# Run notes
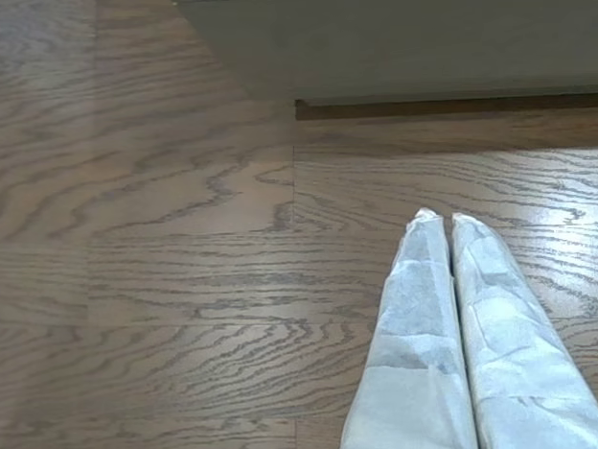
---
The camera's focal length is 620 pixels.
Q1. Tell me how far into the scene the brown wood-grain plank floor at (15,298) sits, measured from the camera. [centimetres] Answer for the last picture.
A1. 97.1 cm

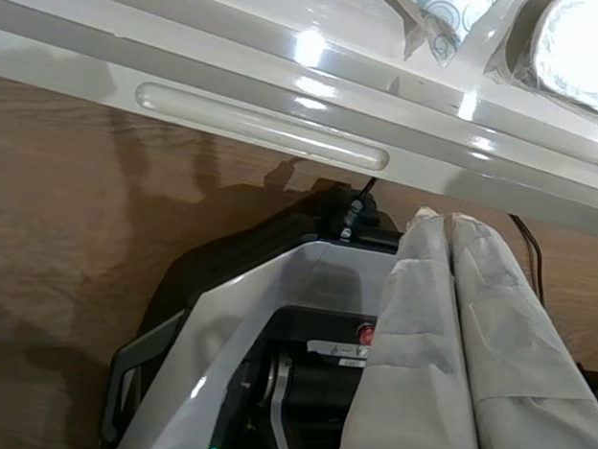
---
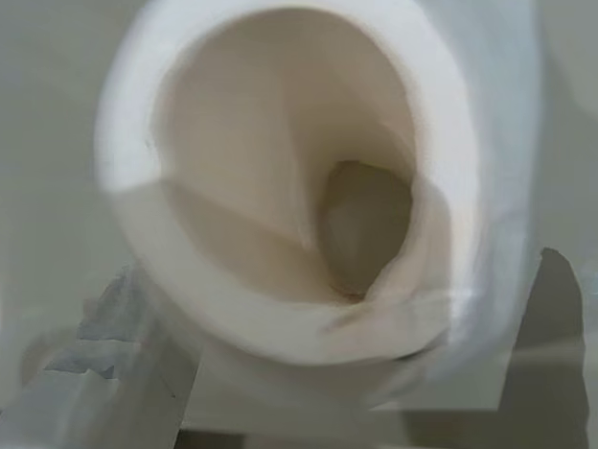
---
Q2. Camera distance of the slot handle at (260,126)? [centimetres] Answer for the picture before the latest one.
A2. 29.3 cm

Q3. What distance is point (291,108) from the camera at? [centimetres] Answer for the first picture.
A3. 93.1 cm

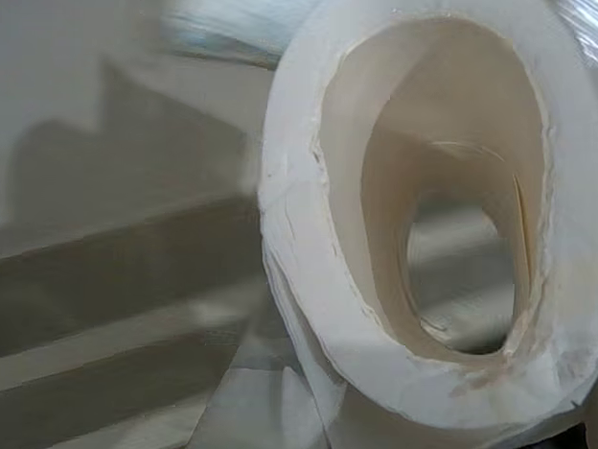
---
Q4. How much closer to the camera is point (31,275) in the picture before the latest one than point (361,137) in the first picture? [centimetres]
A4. 68.1 cm

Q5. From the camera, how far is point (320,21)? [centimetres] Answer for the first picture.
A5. 62.0 cm

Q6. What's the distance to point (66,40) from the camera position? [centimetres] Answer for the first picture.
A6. 102.6 cm

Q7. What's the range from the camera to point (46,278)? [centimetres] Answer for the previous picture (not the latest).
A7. 22.0 cm

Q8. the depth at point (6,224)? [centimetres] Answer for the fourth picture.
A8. 44.3 cm

